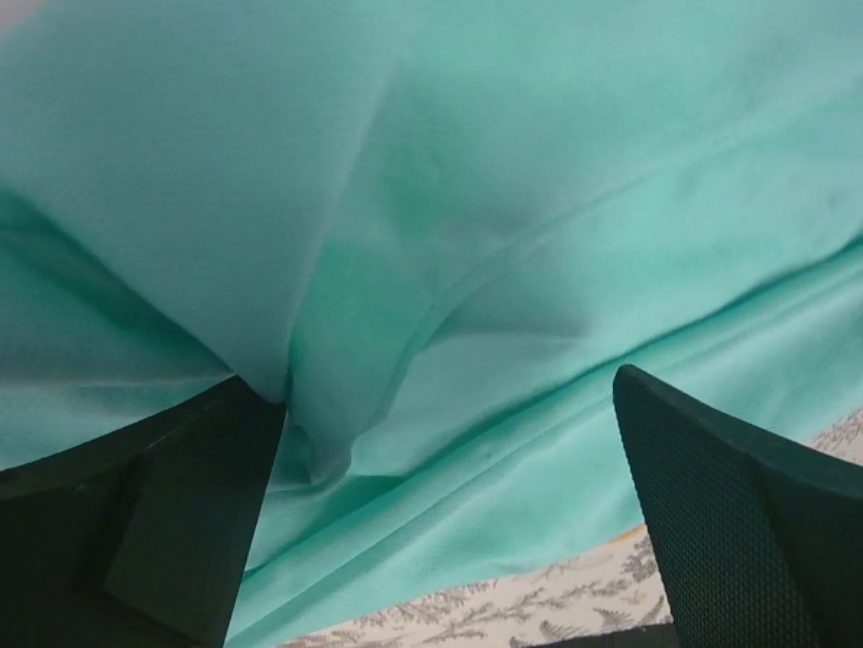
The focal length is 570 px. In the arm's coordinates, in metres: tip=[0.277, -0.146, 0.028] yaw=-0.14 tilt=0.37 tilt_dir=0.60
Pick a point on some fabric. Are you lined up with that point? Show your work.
Fabric: pixel (412, 191)
Going straight down, the gripper lands at: (431, 338)
Gap right in the image ≈ -0.003 m
Gap up in the image ≈ 0.045 m
Image right, in the arm's axes = (cos(yaw), sin(yaw)) = (cos(-0.14), sin(-0.14)) = (0.990, -0.140)
Image up, in the arm's axes = (-sin(yaw), cos(yaw)) = (0.140, 0.990)
Move = gap right × image right + gap up × image up = -0.003 × (0.990, -0.140) + 0.045 × (0.140, 0.990) = (0.003, 0.045) m
New position = tip + move = (0.277, -0.146) + (0.003, 0.045) = (0.280, -0.101) m
Distance to move = √(0.003² + 0.045²) = 0.045 m
Lined up (within 0.02 m)? 0.045 ≥ 0.02, so no
